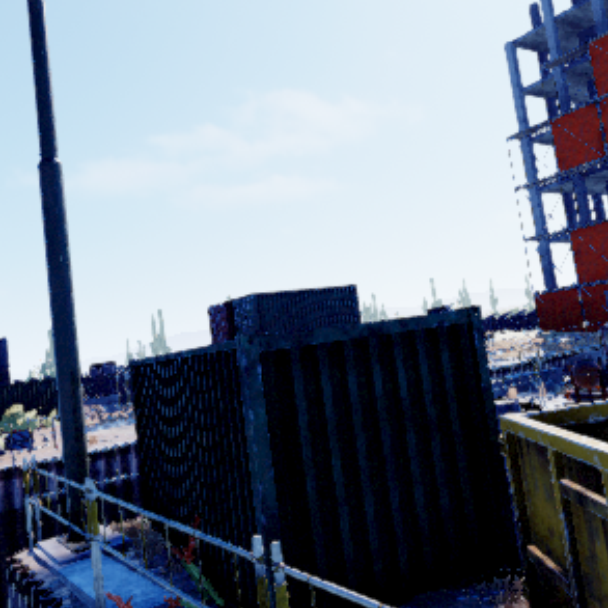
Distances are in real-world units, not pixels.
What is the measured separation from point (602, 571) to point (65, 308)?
8383 mm

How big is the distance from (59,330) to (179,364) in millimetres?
3297

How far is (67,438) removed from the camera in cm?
1015

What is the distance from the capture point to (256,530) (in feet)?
18.8

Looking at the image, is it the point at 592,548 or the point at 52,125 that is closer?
the point at 592,548

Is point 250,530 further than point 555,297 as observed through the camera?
No

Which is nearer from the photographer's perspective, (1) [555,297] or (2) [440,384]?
(2) [440,384]

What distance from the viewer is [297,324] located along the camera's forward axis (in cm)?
3342

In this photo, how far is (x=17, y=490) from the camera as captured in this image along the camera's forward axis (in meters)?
21.8

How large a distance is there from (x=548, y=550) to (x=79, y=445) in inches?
287

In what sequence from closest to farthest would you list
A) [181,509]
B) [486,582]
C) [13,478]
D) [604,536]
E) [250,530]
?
[604,536] → [250,530] → [486,582] → [181,509] → [13,478]

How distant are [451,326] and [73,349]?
6181 millimetres

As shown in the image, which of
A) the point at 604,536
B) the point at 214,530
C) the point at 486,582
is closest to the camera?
the point at 604,536

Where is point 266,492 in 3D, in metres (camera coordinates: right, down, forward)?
(-0.27, 1.48, 5.47)

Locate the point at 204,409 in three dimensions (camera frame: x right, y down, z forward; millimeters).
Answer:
(-971, 1045, 6972)

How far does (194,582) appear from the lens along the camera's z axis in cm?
802

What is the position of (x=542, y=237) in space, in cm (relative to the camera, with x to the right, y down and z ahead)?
(1750, -493, 4661)

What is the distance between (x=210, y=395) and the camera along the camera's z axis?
265 inches

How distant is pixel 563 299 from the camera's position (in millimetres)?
45675

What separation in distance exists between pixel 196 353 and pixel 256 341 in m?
1.59

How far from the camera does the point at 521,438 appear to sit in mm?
5108

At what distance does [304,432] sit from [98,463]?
19004 mm

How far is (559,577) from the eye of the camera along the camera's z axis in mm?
4582
